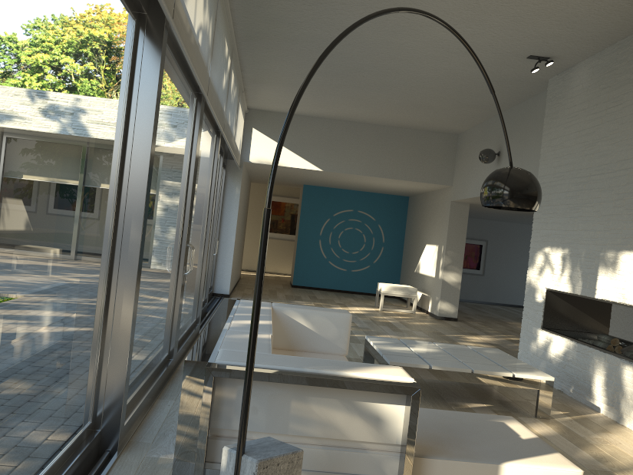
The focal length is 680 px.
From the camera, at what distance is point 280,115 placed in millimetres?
10935

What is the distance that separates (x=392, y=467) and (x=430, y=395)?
2877 mm

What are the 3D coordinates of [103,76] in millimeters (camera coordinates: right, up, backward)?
(-862, 651, -2746)

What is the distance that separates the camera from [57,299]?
2463 mm

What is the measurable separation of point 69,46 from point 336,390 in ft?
5.00

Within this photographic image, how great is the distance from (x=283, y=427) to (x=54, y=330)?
2.97 feet

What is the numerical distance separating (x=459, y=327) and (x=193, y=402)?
8.35 m

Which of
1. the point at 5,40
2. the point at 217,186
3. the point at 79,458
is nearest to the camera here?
the point at 5,40

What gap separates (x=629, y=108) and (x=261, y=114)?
21.4 ft

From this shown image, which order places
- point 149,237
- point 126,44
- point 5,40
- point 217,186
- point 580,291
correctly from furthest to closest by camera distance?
point 217,186
point 580,291
point 149,237
point 126,44
point 5,40

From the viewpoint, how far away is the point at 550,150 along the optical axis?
6905mm

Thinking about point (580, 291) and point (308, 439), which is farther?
point (580, 291)

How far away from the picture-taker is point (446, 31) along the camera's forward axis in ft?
19.6

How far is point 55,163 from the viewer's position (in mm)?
2273

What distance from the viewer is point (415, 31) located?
607cm

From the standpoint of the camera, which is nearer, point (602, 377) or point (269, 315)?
point (269, 315)

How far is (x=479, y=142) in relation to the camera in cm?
991

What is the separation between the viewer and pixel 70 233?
2532mm

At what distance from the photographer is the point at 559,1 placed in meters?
5.00

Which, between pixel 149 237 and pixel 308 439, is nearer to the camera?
pixel 308 439

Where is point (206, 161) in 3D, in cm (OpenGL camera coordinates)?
(-102, 70, -627)

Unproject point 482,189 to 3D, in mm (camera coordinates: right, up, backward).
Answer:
(783, 228, -3214)

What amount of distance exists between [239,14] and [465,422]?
4373 mm
